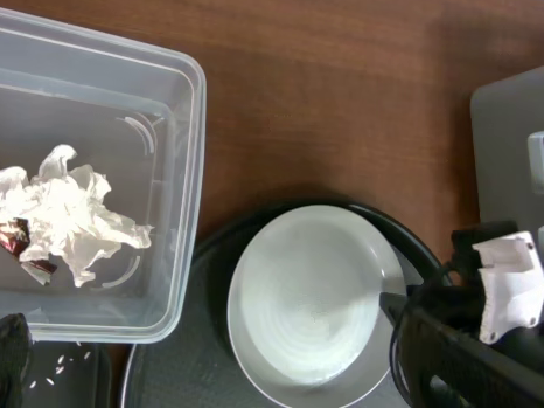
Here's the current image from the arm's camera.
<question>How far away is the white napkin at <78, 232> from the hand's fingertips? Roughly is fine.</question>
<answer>21 centimetres</answer>
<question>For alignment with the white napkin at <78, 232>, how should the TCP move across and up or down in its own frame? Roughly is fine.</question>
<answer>10 centimetres left; 7 centimetres down</answer>
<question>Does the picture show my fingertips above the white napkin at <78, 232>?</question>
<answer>no</answer>
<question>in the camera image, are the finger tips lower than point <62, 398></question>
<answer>no</answer>
